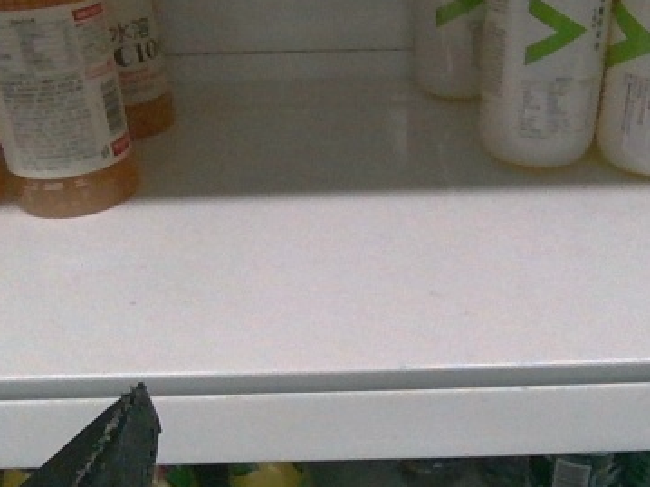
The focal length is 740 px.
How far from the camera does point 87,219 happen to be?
38.7 cm

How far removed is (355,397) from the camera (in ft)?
0.881

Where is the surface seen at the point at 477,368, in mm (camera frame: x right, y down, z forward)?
(57, 47, 268)

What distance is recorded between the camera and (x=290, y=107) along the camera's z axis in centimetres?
51.3

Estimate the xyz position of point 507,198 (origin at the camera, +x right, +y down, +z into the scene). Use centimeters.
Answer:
(9.7, -2.4, 38.2)

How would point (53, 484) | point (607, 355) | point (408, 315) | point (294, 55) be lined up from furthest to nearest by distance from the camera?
point (294, 55) > point (408, 315) > point (607, 355) > point (53, 484)

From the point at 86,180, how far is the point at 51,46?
6.8 centimetres

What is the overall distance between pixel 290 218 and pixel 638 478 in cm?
30.1

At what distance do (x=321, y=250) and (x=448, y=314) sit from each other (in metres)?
0.077

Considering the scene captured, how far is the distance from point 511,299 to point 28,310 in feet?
0.672

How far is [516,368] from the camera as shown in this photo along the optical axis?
26.7 cm

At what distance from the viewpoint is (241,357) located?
0.282 metres

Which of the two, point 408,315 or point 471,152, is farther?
point 471,152

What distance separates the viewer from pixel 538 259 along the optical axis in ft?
1.079

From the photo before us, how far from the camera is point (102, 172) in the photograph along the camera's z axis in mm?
384

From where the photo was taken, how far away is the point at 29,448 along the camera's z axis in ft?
0.929

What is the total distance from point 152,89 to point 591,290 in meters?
0.306

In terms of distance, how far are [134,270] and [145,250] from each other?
1.7 cm

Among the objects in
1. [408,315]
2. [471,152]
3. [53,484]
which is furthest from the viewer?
[471,152]

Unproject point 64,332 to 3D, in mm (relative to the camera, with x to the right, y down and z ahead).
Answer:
(-105, 36, 304)

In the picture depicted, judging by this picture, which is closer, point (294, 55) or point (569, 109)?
point (569, 109)

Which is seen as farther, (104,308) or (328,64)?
(328,64)

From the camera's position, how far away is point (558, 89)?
1.222ft
